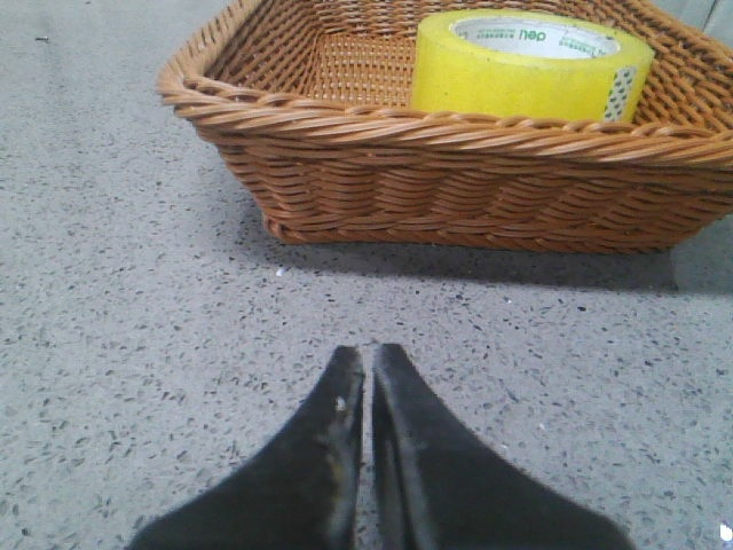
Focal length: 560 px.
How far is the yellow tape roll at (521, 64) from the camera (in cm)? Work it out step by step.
Physical span ≈ 10.3 cm
Edge pixels: (416, 56), (647, 75)
Apparent span = √((647 − 416)² + (75 − 56)²) = 232 px
Depth = focal length × physical span / apparent span = 560 × 10.3 / 232 = 24.9 cm
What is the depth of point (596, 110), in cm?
24.5
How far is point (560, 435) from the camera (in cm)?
16.4
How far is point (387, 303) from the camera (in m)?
0.207
